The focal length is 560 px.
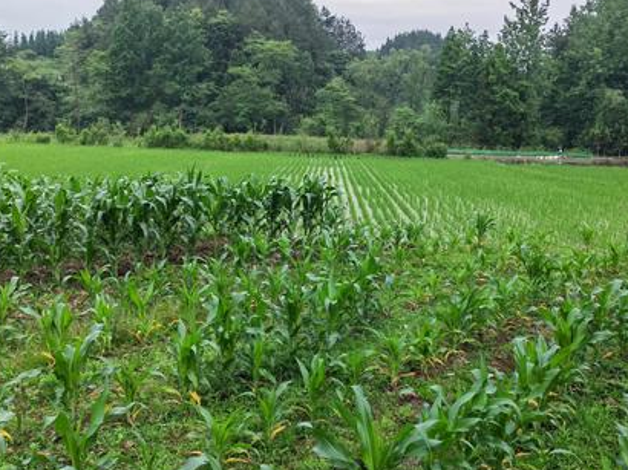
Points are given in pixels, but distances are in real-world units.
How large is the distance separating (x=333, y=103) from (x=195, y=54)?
52.0ft

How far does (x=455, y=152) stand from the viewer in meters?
43.2

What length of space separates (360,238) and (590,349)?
3.58m

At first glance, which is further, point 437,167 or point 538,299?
point 437,167

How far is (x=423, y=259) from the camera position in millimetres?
7792

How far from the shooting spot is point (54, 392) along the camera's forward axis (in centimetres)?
366

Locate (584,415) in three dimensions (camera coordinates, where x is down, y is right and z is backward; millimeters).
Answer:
(1154, 1730, -3559)

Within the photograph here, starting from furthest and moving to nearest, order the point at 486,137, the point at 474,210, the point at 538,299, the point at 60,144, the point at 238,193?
the point at 486,137
the point at 60,144
the point at 474,210
the point at 238,193
the point at 538,299

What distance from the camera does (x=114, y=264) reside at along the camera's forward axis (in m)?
6.39

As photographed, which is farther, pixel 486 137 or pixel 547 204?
pixel 486 137

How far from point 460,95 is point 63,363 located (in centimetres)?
5365

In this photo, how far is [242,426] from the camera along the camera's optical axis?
307 cm

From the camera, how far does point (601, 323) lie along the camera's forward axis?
4.36 m

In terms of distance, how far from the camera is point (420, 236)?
9057 mm

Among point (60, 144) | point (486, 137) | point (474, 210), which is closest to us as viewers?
point (474, 210)

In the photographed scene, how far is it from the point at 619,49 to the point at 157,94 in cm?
4363

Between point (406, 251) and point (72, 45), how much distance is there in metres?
72.2

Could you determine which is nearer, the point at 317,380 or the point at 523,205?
the point at 317,380

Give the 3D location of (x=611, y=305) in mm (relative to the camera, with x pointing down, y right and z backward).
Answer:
(566, 2403, -4458)

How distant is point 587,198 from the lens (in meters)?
16.5

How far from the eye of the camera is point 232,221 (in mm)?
7877

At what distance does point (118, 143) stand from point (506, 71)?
33.2 meters

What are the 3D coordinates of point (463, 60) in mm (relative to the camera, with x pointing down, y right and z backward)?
(-16591, 14192, -52150)
